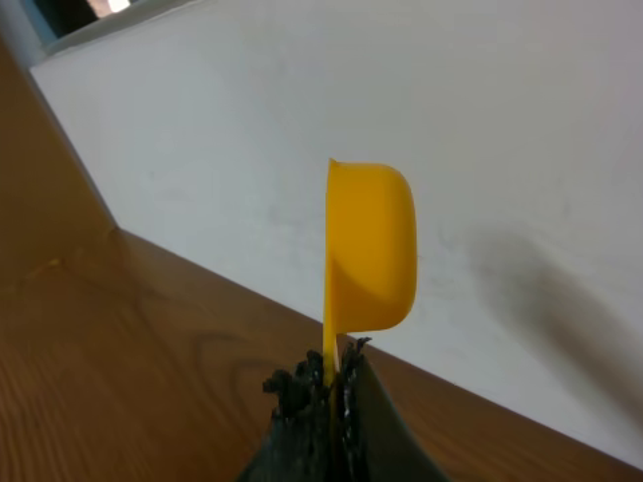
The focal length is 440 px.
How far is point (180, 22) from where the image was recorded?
0.397 m

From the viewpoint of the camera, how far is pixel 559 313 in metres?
0.279

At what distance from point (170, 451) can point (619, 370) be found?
15.10 inches

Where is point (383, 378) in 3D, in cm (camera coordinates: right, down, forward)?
(6.1, 13.4, 42.5)

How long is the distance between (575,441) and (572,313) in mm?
124

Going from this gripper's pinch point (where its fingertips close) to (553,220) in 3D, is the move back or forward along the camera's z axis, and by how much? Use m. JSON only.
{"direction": "forward", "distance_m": 0.153}

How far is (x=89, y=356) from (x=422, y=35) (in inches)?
22.56

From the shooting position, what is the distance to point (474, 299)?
32.5 cm

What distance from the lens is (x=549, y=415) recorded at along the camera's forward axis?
333 mm

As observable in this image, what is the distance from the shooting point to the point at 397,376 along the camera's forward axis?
16.58 inches

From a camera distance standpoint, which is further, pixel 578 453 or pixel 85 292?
pixel 85 292

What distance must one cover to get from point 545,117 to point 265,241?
34.4 cm

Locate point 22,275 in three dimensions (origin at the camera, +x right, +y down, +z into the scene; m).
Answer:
(-0.589, 0.067, 0.850)

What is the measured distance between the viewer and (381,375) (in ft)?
1.402

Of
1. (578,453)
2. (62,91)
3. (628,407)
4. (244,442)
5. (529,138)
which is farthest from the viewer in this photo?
(62,91)

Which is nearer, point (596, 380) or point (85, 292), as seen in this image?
point (596, 380)

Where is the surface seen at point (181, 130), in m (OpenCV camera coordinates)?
(-0.164, -0.130, 0.508)

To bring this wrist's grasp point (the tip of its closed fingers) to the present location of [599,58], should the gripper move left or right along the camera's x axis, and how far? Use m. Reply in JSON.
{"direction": "right", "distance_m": 0.124}

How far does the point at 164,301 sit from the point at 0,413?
23.4 cm

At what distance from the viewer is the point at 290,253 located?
48.3cm

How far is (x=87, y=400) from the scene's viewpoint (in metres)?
0.511

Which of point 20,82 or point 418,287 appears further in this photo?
point 20,82

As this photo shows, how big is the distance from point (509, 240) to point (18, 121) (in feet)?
2.925

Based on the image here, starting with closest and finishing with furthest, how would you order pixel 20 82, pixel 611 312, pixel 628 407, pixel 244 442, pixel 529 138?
pixel 529 138
pixel 611 312
pixel 628 407
pixel 244 442
pixel 20 82

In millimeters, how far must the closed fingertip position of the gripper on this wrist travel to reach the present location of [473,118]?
205

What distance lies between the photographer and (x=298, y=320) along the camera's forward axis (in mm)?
533

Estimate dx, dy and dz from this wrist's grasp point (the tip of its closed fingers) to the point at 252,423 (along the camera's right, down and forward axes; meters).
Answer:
(-0.066, 0.143, 0.326)
